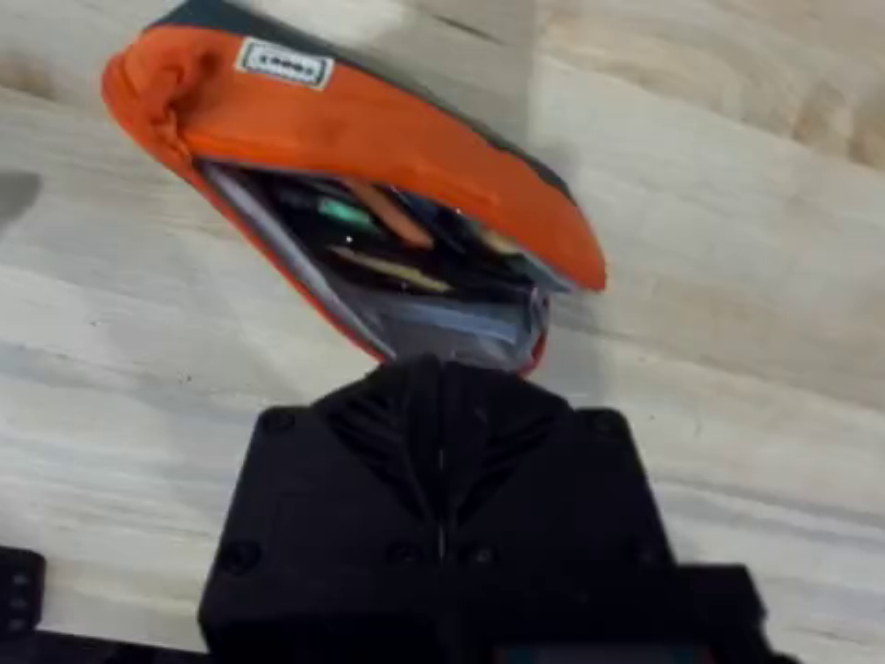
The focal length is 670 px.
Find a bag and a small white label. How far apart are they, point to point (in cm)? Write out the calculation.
Bag: pixel (413, 222), depth ≈ 32.0 cm
Small white label: pixel (273, 61), depth ≈ 27.6 cm
Gap in the image plane ≈ 8.2 cm
Depth gap = 32.0 - 27.6 = 4.4 cm
Distance = sqrt(gap in the image plane^2 + depth gap^2) = sqrt(8.2^2 + 4.4^2) = 9.3 cm
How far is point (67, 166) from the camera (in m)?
0.331
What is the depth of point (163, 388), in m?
0.391
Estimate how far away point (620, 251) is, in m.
0.374
